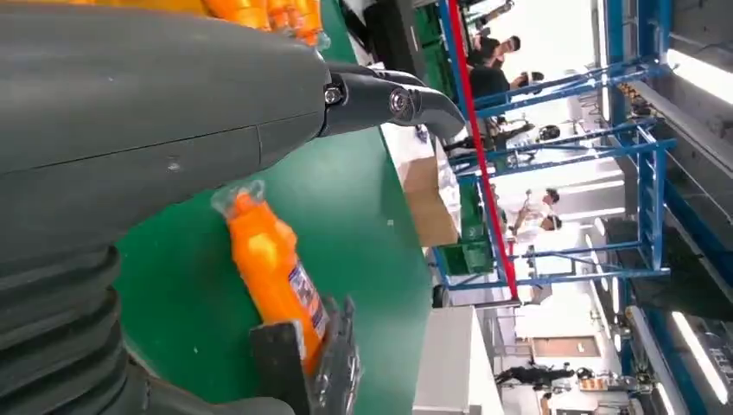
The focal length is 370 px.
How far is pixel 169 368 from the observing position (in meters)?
0.344

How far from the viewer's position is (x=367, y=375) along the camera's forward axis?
71.5 centimetres

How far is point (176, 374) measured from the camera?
34.9 centimetres

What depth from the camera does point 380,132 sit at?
3.147ft

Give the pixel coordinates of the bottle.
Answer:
(272, 272)

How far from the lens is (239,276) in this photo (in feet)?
1.439

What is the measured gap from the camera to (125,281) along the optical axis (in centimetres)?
32.0

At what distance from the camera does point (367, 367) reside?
0.720m
